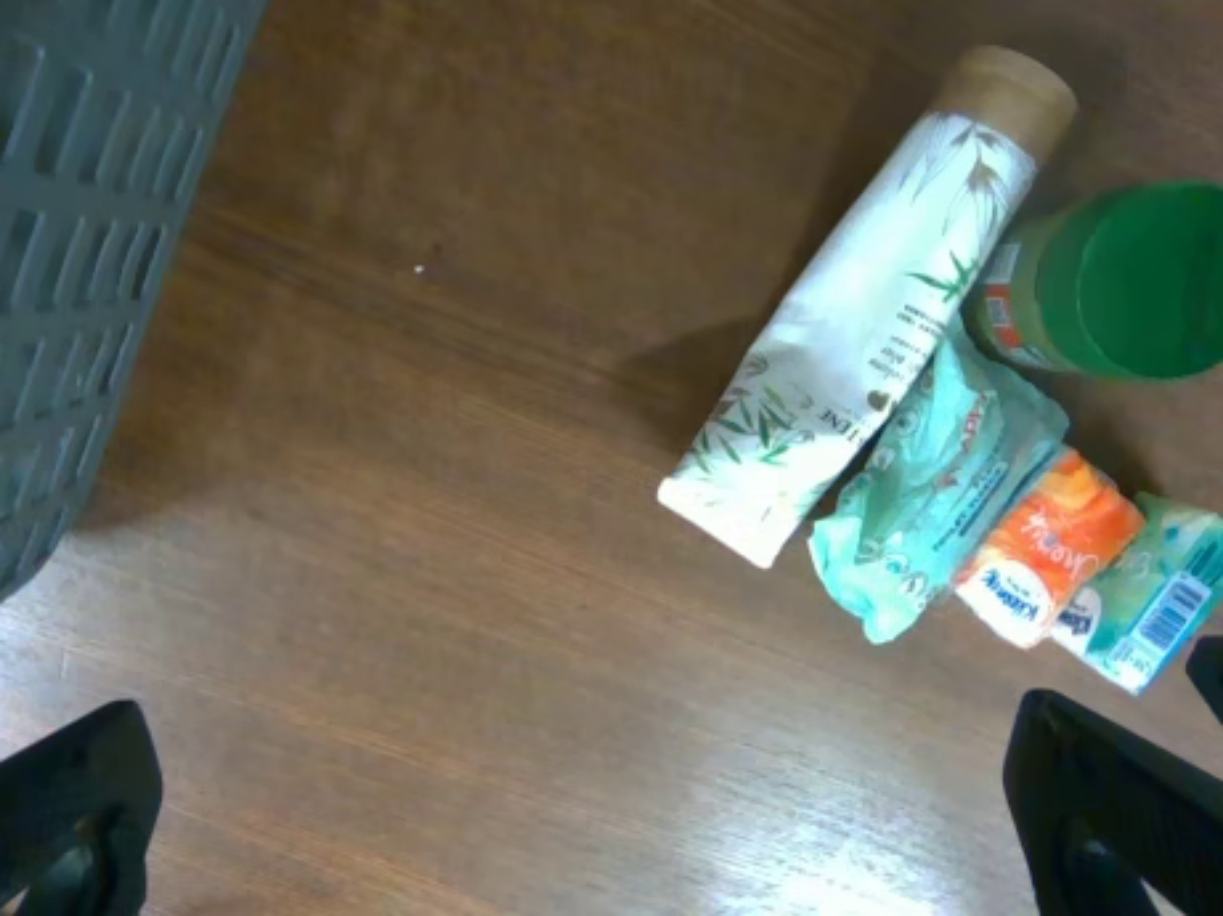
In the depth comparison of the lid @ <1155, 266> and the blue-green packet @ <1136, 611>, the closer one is the lid.
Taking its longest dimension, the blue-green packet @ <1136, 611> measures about 7 centimetres.
